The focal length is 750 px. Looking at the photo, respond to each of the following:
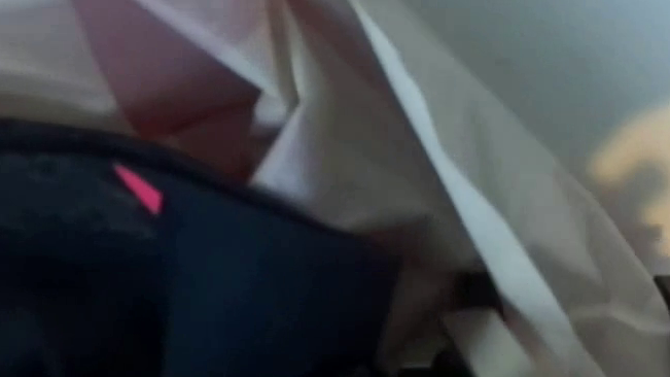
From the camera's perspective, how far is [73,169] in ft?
0.43

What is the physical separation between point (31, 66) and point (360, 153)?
2.30 inches

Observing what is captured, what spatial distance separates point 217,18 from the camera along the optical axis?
5.13 inches

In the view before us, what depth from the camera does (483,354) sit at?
0.12 meters

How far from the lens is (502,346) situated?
4.54 inches

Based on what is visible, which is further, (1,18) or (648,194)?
(648,194)

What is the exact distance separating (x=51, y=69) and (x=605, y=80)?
109mm

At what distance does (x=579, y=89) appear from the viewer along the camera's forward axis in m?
0.16

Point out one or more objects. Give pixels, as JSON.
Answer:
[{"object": "dark navy cloth", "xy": [35, 275]}]

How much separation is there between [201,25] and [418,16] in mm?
50

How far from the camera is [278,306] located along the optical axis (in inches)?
4.63

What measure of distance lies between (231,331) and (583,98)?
9.3 centimetres

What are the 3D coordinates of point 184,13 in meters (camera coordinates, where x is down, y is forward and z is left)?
(-0.029, 0.130, 0.024)

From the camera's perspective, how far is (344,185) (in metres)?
0.13

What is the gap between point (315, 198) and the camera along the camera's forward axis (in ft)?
0.41

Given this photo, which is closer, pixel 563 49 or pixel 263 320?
pixel 263 320

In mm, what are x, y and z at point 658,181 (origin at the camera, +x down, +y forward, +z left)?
(-2, 167, -75)
